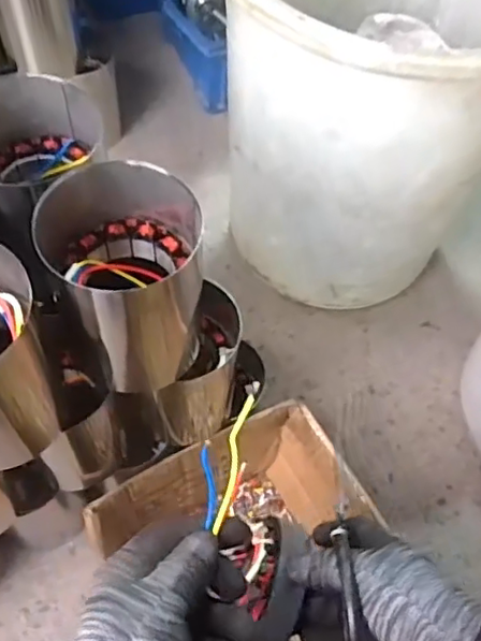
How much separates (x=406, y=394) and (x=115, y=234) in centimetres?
55.7

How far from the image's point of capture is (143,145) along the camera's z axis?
1216 millimetres

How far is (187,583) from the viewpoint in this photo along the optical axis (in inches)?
13.43

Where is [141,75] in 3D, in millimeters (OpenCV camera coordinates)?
(-197, -482, 1346)

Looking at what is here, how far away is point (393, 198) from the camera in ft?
2.555

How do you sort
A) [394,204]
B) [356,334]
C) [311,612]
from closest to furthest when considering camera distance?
[311,612], [394,204], [356,334]

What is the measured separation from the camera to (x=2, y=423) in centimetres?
52.4

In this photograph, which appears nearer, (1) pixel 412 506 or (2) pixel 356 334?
(1) pixel 412 506

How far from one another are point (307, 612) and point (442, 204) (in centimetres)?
56.1

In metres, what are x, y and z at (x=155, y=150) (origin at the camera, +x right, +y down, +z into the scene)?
(-0.153, -0.301, 1.204)

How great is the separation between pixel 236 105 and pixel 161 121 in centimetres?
47.7

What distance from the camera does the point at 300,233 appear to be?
33.78 inches

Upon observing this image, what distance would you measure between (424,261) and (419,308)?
0.075 meters

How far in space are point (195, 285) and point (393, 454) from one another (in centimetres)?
49.9

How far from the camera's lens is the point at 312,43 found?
630 millimetres

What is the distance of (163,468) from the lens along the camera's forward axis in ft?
2.407

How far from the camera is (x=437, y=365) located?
97.2 cm

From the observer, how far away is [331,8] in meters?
0.951

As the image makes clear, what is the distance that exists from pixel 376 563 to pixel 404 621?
0.129ft

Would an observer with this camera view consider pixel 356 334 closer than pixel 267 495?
No

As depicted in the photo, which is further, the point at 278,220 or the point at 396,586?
the point at 278,220

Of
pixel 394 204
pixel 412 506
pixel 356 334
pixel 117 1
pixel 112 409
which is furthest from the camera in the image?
pixel 117 1

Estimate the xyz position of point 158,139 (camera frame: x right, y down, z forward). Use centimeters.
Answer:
(-15.0, -32.7, 122.5)
